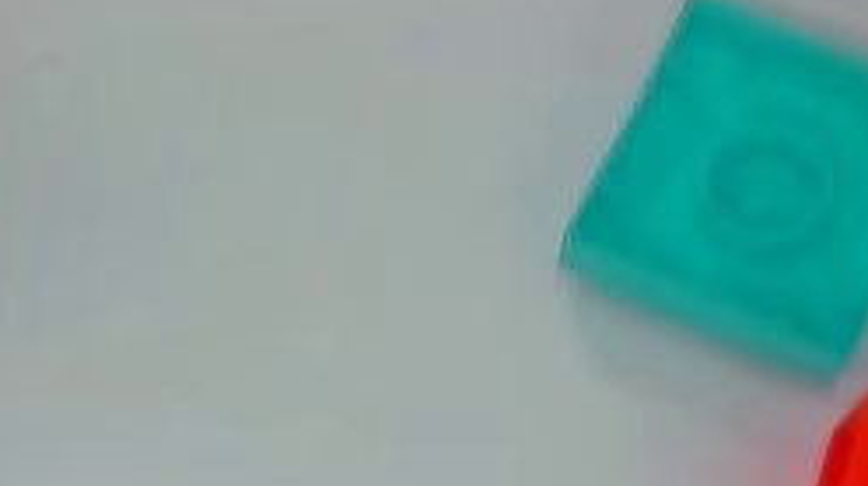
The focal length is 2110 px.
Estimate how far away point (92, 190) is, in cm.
24.0
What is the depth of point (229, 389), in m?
0.234
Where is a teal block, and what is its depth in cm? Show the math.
Position in the image: (764, 187)
Edges: (693, 327), (835, 43)
Size in pixels = √((835 - 693)² + (327 - 43)²) = 318 px
Real size ≈ 3.5 cm
Distance from the camera = focal length × real size / size in pixels = 2110 × 3.5 / 318 = 23.2 cm
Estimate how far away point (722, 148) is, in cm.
22.8
